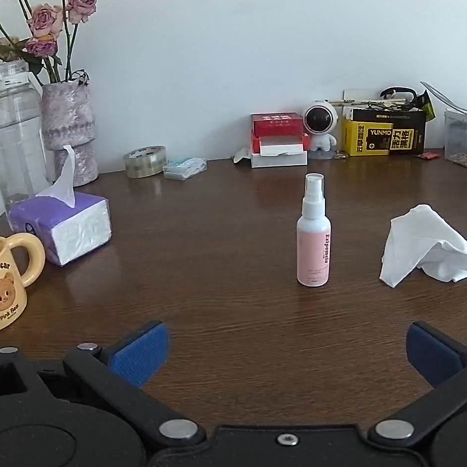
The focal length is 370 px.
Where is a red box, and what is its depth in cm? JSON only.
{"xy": [265, 123], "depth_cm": 73.0}
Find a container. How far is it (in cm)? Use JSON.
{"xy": [13, 118], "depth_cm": 43.5}
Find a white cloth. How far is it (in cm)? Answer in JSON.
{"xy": [421, 238], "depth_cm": 37.9}
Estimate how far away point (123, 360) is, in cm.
9.9
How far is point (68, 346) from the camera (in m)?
0.29
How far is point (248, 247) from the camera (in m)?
0.46
